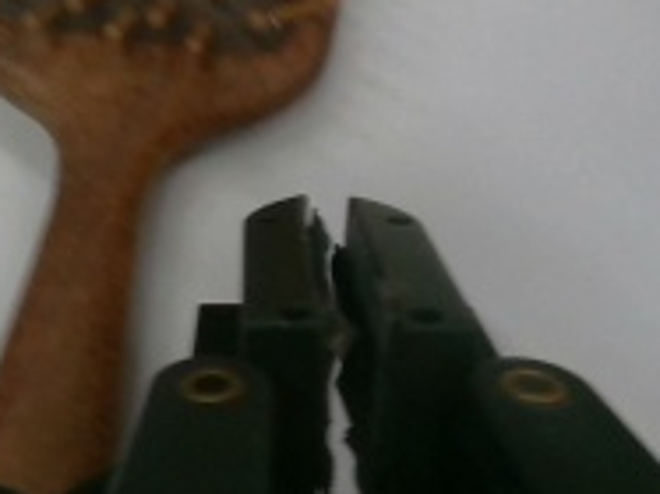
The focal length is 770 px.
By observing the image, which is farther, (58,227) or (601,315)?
(601,315)

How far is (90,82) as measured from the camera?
0.474ft

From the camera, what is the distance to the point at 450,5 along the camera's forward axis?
183mm

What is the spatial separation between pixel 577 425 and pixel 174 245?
101mm

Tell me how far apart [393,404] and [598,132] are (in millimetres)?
121

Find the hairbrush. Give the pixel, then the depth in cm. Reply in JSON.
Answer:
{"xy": [121, 15], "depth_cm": 14.5}

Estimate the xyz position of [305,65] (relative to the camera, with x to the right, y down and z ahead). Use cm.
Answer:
(-0.5, -3.7, 15.5)

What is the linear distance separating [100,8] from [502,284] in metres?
0.097

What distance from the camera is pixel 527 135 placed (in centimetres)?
17.3

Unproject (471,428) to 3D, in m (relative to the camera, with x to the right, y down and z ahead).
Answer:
(0.012, 0.016, 0.068)

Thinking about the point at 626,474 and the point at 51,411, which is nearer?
the point at 626,474

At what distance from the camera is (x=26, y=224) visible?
0.149 meters

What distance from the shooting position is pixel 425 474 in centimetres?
7.6

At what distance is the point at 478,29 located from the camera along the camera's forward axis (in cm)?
18.1

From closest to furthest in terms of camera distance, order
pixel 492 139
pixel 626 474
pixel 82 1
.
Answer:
pixel 626 474
pixel 82 1
pixel 492 139

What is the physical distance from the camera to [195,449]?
0.060 metres

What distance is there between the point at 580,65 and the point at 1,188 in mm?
131

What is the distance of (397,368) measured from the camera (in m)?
0.074
